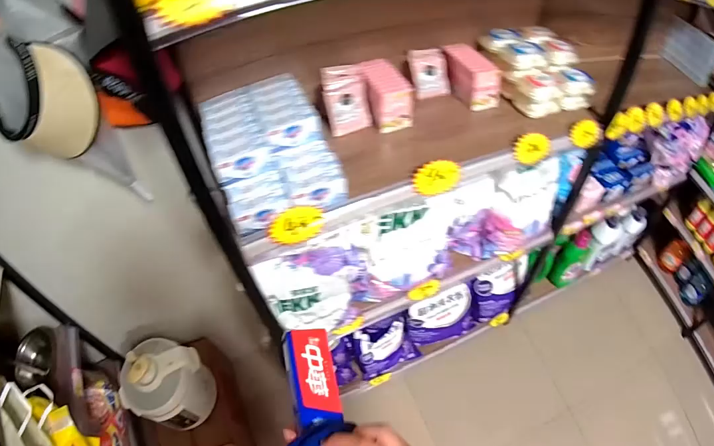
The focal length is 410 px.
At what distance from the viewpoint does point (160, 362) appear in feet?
3.633

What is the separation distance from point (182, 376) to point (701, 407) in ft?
8.327

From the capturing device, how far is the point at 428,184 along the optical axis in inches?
29.56

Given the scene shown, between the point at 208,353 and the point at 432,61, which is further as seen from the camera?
the point at 208,353

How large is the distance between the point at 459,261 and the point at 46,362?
1332 mm

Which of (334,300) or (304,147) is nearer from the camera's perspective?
(304,147)

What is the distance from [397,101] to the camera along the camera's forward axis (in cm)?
80.4

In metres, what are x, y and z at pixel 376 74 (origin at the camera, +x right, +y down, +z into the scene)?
(0.039, -0.317, 0.822)

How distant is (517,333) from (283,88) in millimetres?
1426

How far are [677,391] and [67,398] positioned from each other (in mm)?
2673

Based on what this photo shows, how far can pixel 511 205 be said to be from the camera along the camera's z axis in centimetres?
101.8

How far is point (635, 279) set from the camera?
1.843 metres

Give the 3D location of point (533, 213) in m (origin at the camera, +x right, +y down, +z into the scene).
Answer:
(0.486, -0.038, 1.053)

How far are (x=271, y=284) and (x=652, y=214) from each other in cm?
182.1

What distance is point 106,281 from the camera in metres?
1.108

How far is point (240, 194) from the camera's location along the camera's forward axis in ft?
2.190

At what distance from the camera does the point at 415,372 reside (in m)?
1.586

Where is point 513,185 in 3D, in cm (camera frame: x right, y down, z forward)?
(39.3, -10.3, 97.4)

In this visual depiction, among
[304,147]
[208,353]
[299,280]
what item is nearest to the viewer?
[304,147]

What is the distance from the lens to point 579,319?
1712mm

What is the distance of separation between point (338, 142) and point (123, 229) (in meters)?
0.698

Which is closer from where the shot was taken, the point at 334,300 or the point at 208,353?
the point at 334,300

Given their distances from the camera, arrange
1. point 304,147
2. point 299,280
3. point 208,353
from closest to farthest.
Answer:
point 304,147, point 299,280, point 208,353
